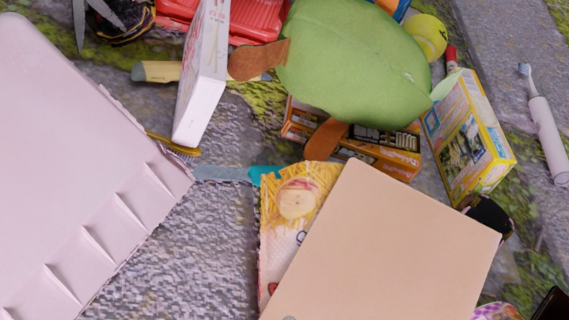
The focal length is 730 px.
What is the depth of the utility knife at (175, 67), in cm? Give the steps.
Edge pixels: (131, 73), (268, 73)
True size across the view ≈ 14.3 cm
Size in the image = 268 - 131 = 137 px
Distance = focal length * true size / size in the image = 730 * 14.3 / 137 = 76.2 cm
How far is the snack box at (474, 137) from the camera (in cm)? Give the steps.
Edge pixels: (437, 84), (488, 194)
True size across the view ≈ 13.5 cm
Size in the image = sqrt((488 - 437)^2 + (194 - 84)^2) = 121 px
Distance = focal length * true size / size in the image = 730 * 13.5 / 121 = 81.4 cm
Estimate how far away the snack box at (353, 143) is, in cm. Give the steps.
Edge pixels: (280, 129), (421, 157)
True size across the view ≈ 15.5 cm
Size in the image = sqrt((421 - 280)^2 + (157 - 129)^2) = 144 px
Distance = focal length * true size / size in the image = 730 * 15.5 / 144 = 78.6 cm
